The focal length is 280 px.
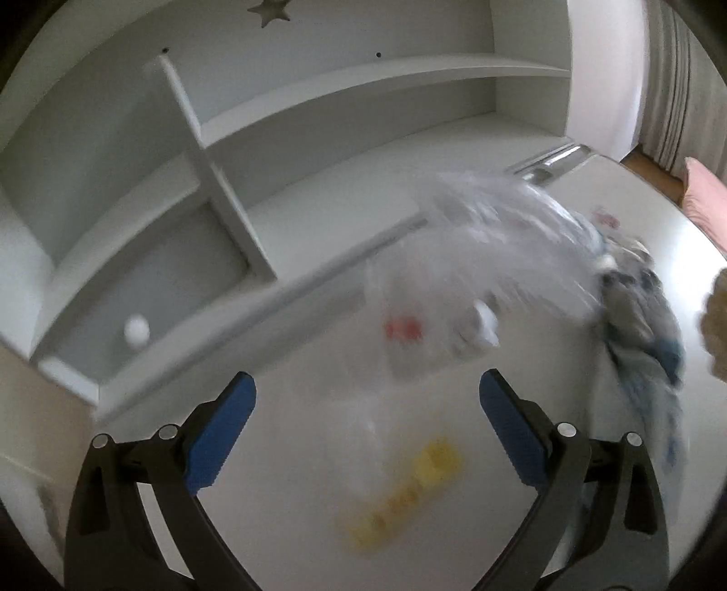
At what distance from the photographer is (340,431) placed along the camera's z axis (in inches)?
5.71

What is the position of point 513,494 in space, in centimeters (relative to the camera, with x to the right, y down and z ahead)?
(7.9, 10.5, 10.4)

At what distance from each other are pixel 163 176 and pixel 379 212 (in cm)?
20.6

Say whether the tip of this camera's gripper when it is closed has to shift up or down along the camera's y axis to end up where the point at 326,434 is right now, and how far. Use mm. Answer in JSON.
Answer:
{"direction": "down", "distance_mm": 45}

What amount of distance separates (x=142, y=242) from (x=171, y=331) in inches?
3.90

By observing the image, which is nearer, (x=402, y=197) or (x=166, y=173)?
(x=166, y=173)

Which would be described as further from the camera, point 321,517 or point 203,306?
point 203,306

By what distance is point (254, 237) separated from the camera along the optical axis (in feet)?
0.647

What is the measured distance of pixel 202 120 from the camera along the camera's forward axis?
20.8 centimetres

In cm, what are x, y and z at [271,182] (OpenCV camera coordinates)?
(-11.1, -13.5, 30.2)

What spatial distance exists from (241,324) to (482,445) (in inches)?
7.24

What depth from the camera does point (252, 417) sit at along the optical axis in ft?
0.513

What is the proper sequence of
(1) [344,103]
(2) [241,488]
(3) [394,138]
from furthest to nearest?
(3) [394,138]
(1) [344,103]
(2) [241,488]

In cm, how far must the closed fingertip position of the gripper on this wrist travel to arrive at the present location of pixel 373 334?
5.0

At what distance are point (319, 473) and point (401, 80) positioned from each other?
0.267m

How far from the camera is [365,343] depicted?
17.7 centimetres

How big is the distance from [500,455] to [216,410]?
13.8 cm

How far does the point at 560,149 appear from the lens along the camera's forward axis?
0.298 m

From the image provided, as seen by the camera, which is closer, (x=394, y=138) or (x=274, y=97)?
(x=274, y=97)

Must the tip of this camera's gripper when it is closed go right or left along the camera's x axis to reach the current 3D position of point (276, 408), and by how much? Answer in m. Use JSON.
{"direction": "left", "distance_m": 0.055}

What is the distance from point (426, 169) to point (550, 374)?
0.248 m

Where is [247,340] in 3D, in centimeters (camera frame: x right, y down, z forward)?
(-8.7, 3.4, 19.3)

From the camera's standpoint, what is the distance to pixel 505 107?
38.2 cm

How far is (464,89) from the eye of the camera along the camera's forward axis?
0.342 m

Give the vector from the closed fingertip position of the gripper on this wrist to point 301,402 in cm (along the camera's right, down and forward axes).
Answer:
(-3.8, 3.1, 2.9)

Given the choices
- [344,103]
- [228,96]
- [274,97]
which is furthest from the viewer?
[228,96]

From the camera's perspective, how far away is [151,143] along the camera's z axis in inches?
7.50
